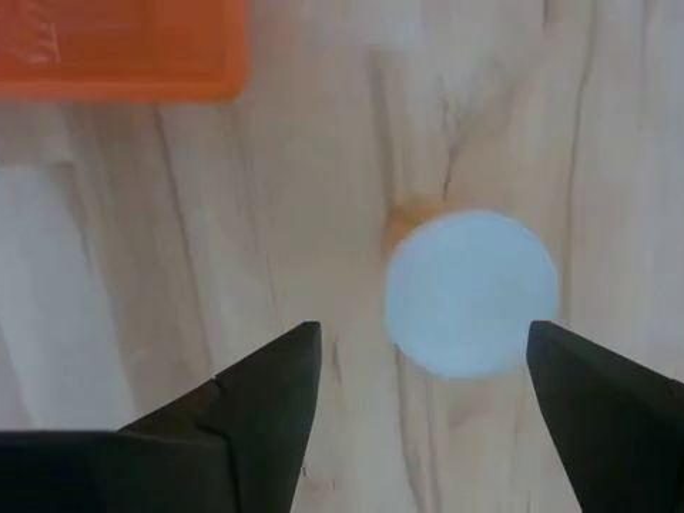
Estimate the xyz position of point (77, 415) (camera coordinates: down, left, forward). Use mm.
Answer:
(67, 111, 205)

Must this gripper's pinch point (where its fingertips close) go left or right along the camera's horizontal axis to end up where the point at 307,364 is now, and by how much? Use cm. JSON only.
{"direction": "left", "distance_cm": 2.7}

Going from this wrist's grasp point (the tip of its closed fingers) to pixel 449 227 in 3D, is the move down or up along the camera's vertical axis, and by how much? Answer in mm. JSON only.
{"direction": "up", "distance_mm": 26}

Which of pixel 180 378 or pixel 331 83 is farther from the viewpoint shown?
pixel 180 378

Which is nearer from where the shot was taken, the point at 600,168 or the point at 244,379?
the point at 244,379

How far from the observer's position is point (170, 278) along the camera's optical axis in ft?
0.62

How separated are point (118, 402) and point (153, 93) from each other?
0.14 metres

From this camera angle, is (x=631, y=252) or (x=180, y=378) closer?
(x=631, y=252)

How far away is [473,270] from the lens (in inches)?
4.47

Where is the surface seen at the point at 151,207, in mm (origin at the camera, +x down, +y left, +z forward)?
(-19, 71, 182)

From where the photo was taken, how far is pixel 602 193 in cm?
17.2

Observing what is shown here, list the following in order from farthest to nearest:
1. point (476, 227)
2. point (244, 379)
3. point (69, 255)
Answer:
point (69, 255) > point (476, 227) > point (244, 379)

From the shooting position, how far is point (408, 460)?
0.669ft

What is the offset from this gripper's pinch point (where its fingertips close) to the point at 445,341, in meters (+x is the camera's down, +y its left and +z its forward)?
(0.003, -0.007, 0.010)

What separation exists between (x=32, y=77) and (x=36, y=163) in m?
0.03

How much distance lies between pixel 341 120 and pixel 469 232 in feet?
0.26

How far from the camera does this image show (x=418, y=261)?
11.4 centimetres

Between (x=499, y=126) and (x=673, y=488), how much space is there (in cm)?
13.8

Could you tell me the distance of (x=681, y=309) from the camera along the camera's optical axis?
0.18 metres

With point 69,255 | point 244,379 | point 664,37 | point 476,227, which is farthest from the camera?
point 69,255

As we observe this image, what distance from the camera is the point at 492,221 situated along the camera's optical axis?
0.364 feet

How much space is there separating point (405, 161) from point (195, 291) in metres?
0.10

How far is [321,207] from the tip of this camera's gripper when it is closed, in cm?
8.5

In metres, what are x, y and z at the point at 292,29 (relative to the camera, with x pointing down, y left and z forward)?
(-0.080, 0.017, 0.164)

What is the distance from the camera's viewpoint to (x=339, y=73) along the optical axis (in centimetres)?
16.7

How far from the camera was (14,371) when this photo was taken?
7.90 inches
